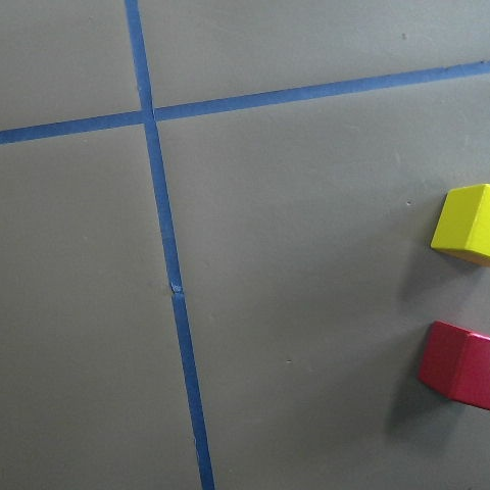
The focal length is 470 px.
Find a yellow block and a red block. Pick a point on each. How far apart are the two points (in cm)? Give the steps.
Yellow block: at (487, 227), depth ≈ 32.2 cm
Red block: at (475, 368), depth ≈ 32.4 cm
Difference in the image plane ≈ 9.7 cm
Depth difference = 32.4 − 32.2 = 0.2 cm
Distance = √(difference in the image plane² + depth difference²) = √(9.7² + 0.2²) = 9.7 cm
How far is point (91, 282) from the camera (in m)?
0.358
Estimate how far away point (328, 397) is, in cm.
36.9
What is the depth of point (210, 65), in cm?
35.9
